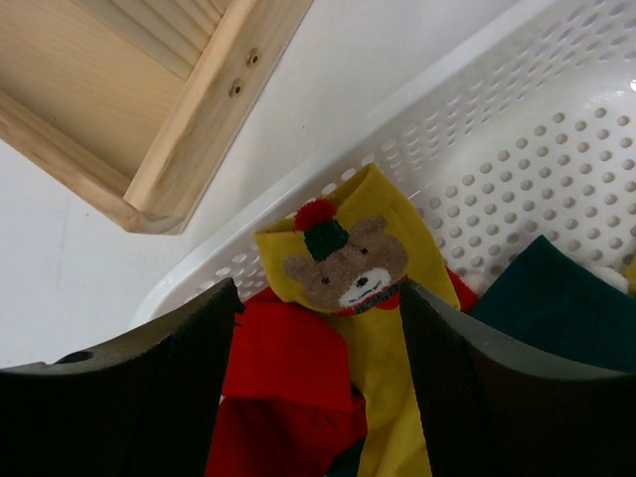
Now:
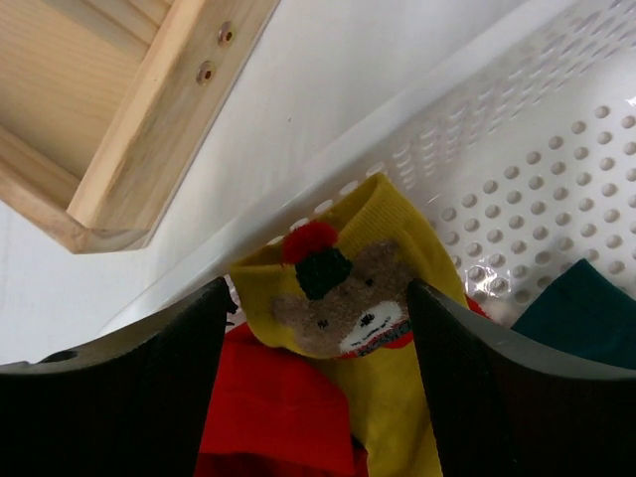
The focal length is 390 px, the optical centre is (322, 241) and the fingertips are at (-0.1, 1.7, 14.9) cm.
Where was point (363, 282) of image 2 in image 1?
[358, 250]
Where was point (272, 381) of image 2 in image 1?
[286, 330]
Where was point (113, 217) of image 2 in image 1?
[159, 203]
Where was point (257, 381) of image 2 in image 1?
[274, 330]
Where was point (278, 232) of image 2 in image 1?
[293, 208]
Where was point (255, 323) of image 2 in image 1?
[273, 278]
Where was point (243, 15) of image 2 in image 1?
[267, 42]
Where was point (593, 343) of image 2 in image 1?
[549, 302]
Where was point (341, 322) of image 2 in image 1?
[340, 281]
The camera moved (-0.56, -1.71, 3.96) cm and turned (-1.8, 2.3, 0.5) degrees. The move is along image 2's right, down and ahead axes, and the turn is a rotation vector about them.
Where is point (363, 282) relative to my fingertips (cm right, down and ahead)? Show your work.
Same point in image 1: (358, 250)
Lens distortion: small
Without the rotation = (358, 250) rotated by (1.8, -2.3, -0.5) degrees = (342, 237)
Parallax in y = 237 - 282 = -45 px
Pixels from centre = 237 - 241 = -4 px
Depth = (focal length × move down - pixels from centre × move ahead) / parallax = (390 × (-1.71) - (-4) × 3.96) / (-45) = (-666.9 - (-15.84)) / (-45) = -651.06 / (-45) = 14.5 cm
Right of the camera = (x - centre x) × depth / focal length = (363 - 322) × 14.5 / 390 = 1.5 cm
Down from the camera = (y - centre y) × depth / focal length = (282 - 241) × 14.5 / 390 = 1.5 cm
Offset = (right, down, depth) - fingertips = (1.5, 1.5, 14.5) - (-0.1, 1.7, 14.9) = (1.6, -0.2, -0.4) cm
Between the fingers? yes
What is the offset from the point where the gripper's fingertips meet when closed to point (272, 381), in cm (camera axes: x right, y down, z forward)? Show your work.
Same point in image 1: (286, 330)
Lens distortion: small
Without the rotation = (286, 330) rotated by (1.8, -2.3, -0.5) degrees = (271, 318)
Parallax in y = 318 - 381 = -63 px
Pixels from centre = 318 - 241 = 77 px
Depth = (focal length × move down - pixels from centre × move ahead) / parallax = (390 × (-1.71) - 77 × 3.96) / (-63) = (-666.9 - 304.92) / (-63) = -971.82 / (-63) = 15.4 cm
Right of the camera = (x - centre x) × depth / focal length = (272 - 322) × 15.4 / 390 = -2.0 cm
Down from the camera = (y - centre y) × depth / focal length = (381 - 241) × 15.4 / 390 = 5.5 cm
Offset = (right, down, depth) - fingertips = (-2.0, 5.5, 15.4) - (-0.1, 1.7, 14.9) = (-1.9, 3.8, 0.5) cm
Between the fingers? no
